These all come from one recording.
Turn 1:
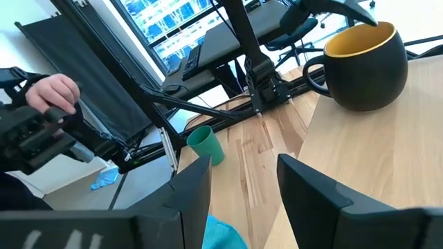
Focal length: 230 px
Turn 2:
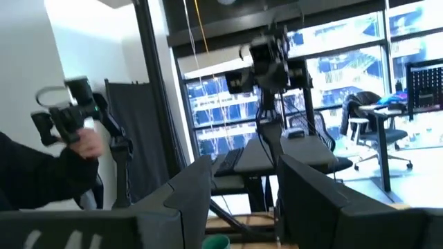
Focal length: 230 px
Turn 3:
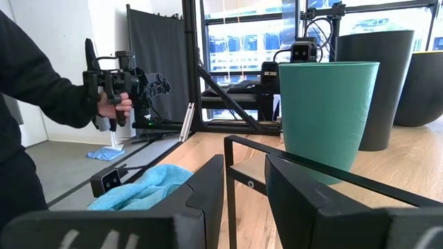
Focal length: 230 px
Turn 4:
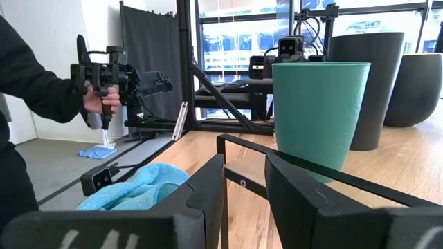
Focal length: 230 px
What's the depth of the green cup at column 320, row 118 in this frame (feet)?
roughly 0.6 feet
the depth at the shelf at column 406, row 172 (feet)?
roughly 0.7 feet
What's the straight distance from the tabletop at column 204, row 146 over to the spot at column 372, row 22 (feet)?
roughly 13.5 feet
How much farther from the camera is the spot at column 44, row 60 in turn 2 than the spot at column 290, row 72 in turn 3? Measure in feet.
8.1 feet
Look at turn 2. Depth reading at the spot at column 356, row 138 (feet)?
roughly 10.8 feet
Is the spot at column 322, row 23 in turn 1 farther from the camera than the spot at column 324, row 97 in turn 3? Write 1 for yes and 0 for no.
1
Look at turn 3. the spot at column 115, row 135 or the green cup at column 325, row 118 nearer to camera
the green cup at column 325, row 118
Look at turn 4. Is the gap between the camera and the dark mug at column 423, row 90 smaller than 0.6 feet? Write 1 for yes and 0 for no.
0
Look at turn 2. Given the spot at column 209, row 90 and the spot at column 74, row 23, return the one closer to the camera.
the spot at column 74, row 23
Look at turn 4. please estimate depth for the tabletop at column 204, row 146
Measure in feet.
roughly 2.2 feet
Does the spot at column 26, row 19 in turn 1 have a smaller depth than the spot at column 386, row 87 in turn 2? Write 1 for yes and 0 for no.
1
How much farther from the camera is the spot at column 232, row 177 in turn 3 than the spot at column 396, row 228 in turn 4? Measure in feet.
0.7 feet
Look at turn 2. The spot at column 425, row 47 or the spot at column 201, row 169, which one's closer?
the spot at column 201, row 169
